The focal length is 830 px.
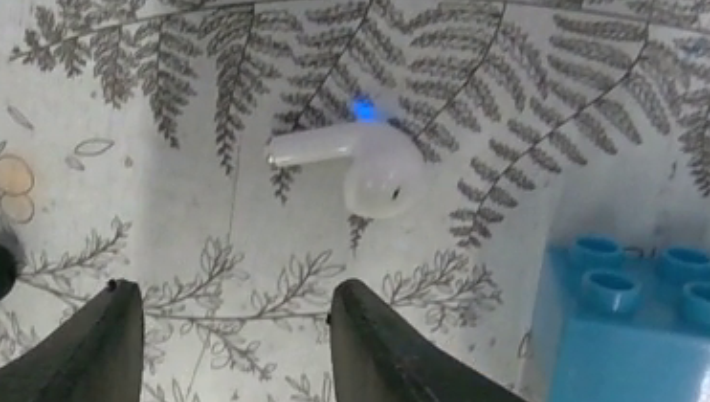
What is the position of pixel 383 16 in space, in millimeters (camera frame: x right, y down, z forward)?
(5, -35, 160)

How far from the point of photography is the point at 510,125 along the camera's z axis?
0.164 meters

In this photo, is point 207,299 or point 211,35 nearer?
point 211,35

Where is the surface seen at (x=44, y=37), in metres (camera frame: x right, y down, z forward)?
(-0.065, -0.035, 0.168)

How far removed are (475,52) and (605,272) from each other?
0.046 meters

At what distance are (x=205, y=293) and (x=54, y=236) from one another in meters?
0.038

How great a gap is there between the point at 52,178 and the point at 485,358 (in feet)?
0.335

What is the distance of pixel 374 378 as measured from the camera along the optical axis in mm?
102

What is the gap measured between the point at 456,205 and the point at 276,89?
0.141 ft

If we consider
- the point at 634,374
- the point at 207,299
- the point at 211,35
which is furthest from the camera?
the point at 207,299

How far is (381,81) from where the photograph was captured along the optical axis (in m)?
0.164

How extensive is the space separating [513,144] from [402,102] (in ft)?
0.075

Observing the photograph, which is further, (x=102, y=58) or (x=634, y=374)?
(x=102, y=58)

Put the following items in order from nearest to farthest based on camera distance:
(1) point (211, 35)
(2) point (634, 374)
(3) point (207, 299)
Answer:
1. (2) point (634, 374)
2. (1) point (211, 35)
3. (3) point (207, 299)

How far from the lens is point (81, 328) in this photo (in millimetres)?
112

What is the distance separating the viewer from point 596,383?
5.69 inches

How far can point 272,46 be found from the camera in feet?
0.537

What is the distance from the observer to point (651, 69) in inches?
6.22

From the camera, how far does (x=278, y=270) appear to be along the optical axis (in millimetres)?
180

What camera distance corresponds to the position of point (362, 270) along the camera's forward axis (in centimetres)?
17.8

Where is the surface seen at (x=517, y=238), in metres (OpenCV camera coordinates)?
(0.032, 0.007, 0.172)

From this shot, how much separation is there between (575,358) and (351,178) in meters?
0.055

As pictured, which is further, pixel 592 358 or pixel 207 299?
pixel 207 299
